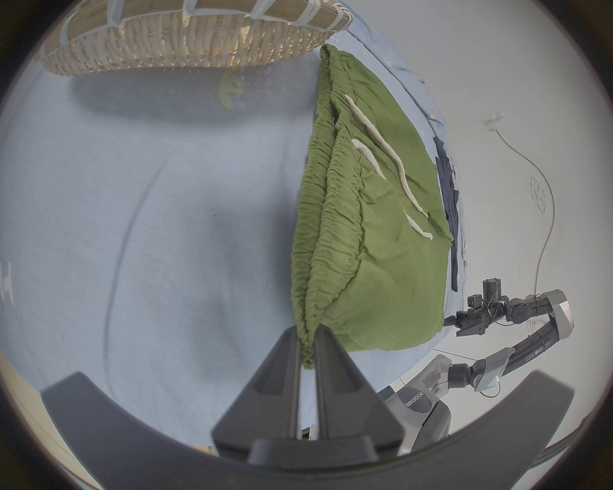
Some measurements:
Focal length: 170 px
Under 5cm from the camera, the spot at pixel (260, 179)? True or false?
False.

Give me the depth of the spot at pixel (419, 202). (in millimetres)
227mm.

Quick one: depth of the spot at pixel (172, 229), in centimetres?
7.3cm.

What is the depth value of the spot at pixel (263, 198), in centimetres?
10.6cm.

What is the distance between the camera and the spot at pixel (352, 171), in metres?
0.112m.

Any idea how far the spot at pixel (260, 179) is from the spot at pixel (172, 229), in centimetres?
6.3cm.

